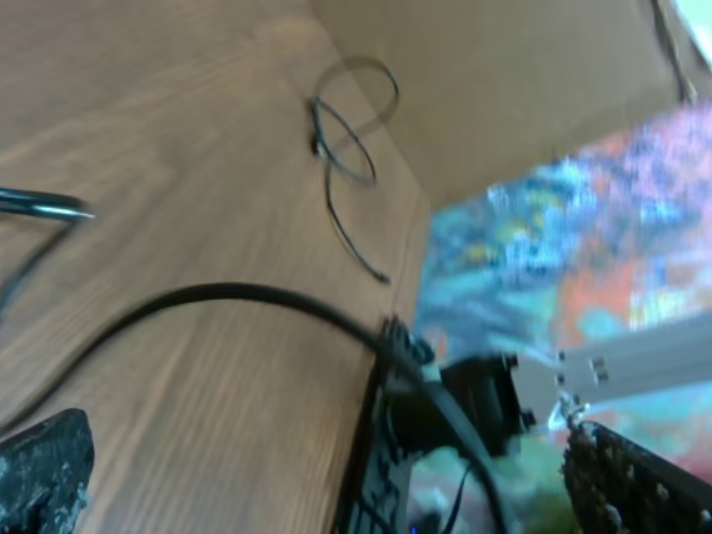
shallower of the point at x=381, y=408 and the point at x=374, y=205: the point at x=381, y=408
shallower of the point at x=524, y=125 and the point at x=8, y=488: the point at x=8, y=488
shallower of the point at x=669, y=444 and the point at x=623, y=275: the point at x=623, y=275
straight-line distance the point at x=524, y=125 to the point at x=374, y=205: 33cm
camera depth of the point at x=276, y=324: 44cm
the point at x=8, y=488 / the point at x=276, y=324 distance: 37cm
